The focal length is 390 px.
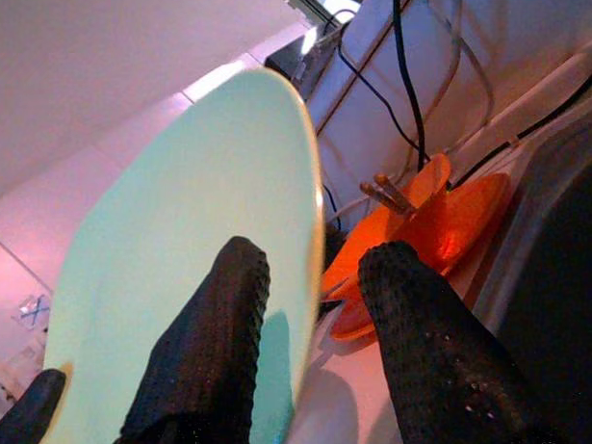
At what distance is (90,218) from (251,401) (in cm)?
24.7

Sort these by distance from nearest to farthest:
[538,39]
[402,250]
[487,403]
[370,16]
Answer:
[487,403] → [402,250] → [538,39] → [370,16]

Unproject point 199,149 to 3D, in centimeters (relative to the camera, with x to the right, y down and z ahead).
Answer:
(-4.9, -3.7, 19.5)

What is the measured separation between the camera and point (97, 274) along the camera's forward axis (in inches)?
9.21

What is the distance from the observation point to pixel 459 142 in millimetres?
488

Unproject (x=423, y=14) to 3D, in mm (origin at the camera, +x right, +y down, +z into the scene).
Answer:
(135, -219, 403)

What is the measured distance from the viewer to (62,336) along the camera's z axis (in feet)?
0.785

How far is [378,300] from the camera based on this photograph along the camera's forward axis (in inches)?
3.56

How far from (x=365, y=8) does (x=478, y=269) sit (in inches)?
12.49

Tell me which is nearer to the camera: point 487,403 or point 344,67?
point 487,403

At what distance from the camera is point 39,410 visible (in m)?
0.209

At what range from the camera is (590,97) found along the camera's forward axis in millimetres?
348

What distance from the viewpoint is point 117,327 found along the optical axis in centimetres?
20.2

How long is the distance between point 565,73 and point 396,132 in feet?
0.651

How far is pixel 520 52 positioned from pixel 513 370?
16.70 inches

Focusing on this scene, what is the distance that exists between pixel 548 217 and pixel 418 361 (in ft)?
0.877

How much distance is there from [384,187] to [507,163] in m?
0.195

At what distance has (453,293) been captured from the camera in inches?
3.10

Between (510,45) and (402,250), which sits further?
(510,45)

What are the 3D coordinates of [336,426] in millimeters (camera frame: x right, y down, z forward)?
(31, 156, 294)

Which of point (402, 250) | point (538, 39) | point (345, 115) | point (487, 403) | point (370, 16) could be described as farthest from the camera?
point (345, 115)

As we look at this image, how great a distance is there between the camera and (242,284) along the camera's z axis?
0.078 meters

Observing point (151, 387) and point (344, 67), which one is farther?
point (344, 67)
